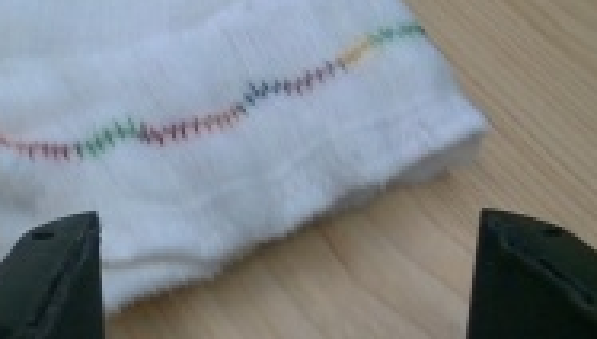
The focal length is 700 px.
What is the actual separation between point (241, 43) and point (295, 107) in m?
0.020

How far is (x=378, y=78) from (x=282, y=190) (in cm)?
3.4

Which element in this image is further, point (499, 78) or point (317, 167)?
point (499, 78)

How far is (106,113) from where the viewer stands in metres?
0.158

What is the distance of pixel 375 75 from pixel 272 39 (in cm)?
2.5

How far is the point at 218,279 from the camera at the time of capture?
0.514 feet

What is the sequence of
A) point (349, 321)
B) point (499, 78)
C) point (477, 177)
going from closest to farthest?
1. point (349, 321)
2. point (477, 177)
3. point (499, 78)

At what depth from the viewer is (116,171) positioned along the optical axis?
5.94 inches

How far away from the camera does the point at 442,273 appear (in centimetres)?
16.9

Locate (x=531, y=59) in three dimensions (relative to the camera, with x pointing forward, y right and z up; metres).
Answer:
(0.217, 0.068, 0.032)

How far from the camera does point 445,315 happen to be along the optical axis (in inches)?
6.42

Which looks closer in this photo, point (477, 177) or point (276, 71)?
point (276, 71)

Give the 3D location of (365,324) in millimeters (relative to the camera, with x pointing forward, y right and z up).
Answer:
(158, 15, -35)

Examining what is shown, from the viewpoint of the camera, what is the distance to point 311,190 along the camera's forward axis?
0.158 m

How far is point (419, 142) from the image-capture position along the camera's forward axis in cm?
16.2

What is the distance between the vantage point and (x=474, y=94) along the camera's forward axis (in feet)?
0.669

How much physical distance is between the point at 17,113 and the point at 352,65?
78 millimetres

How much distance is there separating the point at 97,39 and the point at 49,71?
0.014 meters

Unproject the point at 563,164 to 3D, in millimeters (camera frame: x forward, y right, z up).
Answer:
(195, 71, 1)

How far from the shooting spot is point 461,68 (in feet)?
0.686

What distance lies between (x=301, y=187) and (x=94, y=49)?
6.0 centimetres

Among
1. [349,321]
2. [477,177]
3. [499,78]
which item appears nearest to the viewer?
[349,321]

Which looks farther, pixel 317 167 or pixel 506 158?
pixel 506 158
